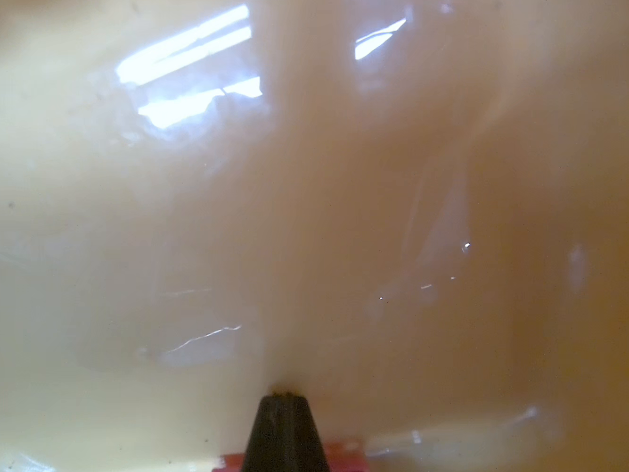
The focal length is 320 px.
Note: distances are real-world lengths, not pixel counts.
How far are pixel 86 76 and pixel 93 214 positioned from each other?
0.097 ft

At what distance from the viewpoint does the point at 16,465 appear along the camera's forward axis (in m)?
0.104

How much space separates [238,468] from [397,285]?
8.3 centimetres

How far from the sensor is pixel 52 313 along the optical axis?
0.085 m

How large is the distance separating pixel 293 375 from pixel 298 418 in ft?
0.048

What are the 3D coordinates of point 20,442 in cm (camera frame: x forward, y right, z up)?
(10.2, -10.5, -6.8)

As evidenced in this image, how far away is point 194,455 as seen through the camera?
0.104 m

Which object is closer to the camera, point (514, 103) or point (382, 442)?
point (514, 103)

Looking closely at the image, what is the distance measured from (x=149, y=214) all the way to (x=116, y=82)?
2.8 centimetres

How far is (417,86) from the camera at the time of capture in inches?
2.65

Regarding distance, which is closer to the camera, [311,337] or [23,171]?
[23,171]

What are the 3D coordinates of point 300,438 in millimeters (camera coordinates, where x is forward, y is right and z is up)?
(76, -4, -45)

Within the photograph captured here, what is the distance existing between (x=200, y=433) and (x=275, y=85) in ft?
0.334

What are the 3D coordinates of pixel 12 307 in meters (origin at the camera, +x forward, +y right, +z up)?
(0.083, -0.087, -0.019)

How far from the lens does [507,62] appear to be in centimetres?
6.7

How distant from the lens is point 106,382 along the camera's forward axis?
0.096 meters

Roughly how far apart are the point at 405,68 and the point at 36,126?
0.251 ft

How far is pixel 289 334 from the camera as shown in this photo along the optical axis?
94 mm

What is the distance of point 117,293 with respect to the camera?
0.278 feet

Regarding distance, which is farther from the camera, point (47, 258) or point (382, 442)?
point (382, 442)

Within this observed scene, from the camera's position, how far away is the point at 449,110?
0.228 ft
